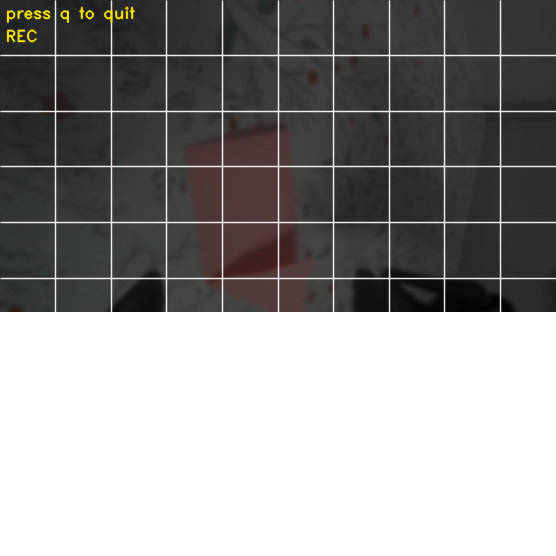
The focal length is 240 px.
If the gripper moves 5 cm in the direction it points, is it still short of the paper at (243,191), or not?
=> Yes
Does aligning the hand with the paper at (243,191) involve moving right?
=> No
